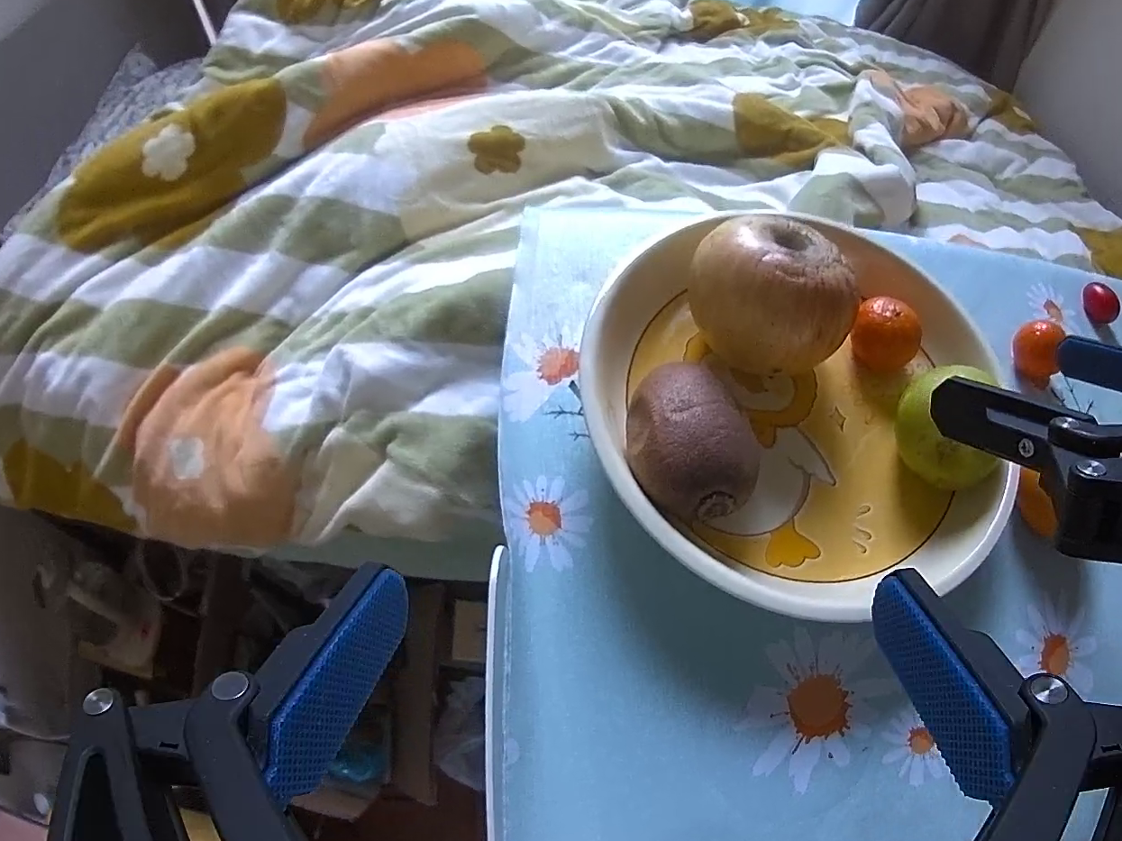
Operator: Judging by the image, how wide do you think the kiwi is?
Robot: Something like 4.4 cm.
Operator: Could you estimate how far the cream-and-yellow plate is from the camera?
Robot: 22.1 cm, roughly.
Operator: What depth does the camera see the green apple at pixel (944, 462) at?
Robot: 20.5 cm or so.
